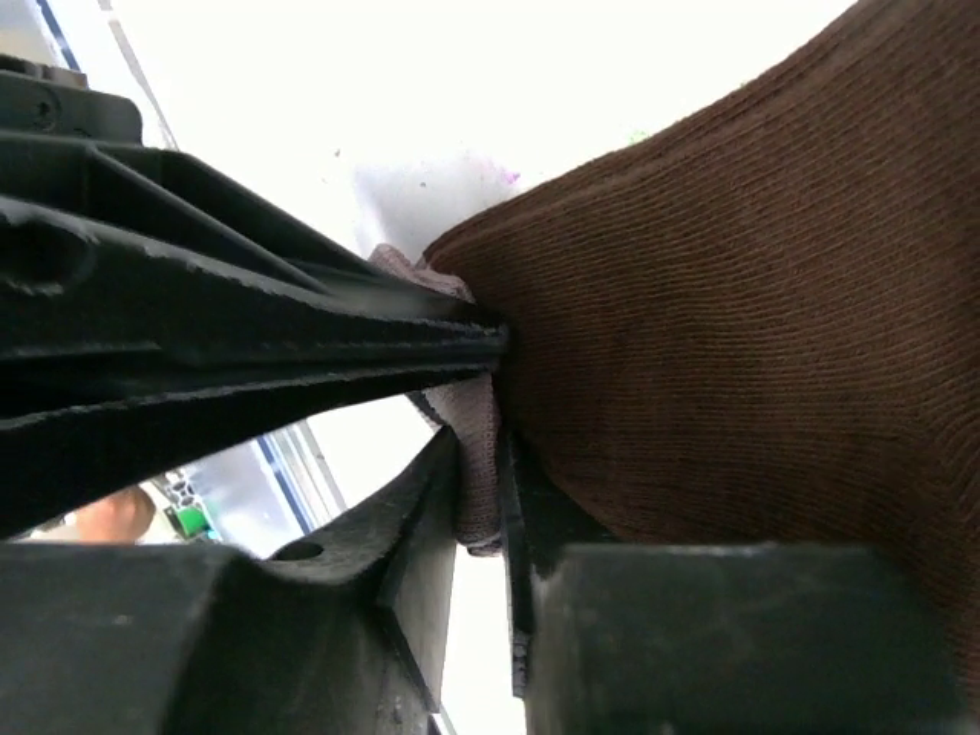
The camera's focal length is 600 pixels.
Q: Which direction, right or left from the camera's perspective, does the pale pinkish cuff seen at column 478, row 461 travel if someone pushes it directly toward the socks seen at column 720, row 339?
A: right
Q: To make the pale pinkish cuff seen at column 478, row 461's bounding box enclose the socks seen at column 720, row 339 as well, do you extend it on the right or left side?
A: right
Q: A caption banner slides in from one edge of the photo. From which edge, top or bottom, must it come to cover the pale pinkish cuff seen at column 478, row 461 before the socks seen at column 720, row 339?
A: bottom
